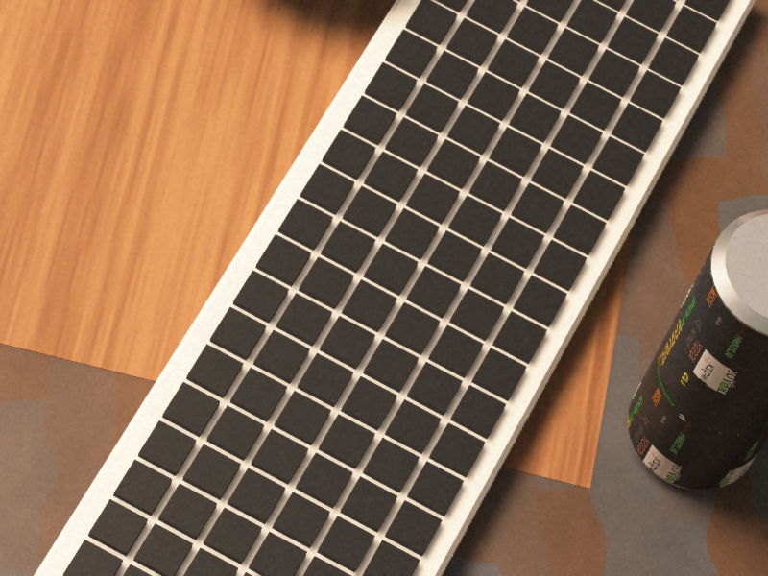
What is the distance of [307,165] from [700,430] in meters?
0.193

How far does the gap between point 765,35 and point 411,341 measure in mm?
233

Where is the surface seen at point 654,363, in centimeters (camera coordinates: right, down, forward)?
(10.3, 2.9, 118.4)

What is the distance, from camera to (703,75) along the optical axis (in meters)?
1.293

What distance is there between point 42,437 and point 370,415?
12.4cm

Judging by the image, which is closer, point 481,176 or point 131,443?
point 131,443

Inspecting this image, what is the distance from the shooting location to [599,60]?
1.284 m

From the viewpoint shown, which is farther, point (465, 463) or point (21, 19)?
point (21, 19)

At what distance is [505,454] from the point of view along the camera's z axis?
119.2 centimetres

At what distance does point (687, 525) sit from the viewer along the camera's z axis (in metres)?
1.206

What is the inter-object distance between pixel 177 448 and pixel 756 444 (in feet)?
0.722

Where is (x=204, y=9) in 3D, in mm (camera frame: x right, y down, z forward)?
(-74, -115, 1283)

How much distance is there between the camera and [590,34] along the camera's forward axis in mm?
1289

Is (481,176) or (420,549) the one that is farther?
(481,176)

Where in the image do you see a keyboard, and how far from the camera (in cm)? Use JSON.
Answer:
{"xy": [403, 294], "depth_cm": 121.7}

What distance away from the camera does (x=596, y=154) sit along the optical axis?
1.265m

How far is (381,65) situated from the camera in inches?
49.76

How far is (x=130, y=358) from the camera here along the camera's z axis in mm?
1199
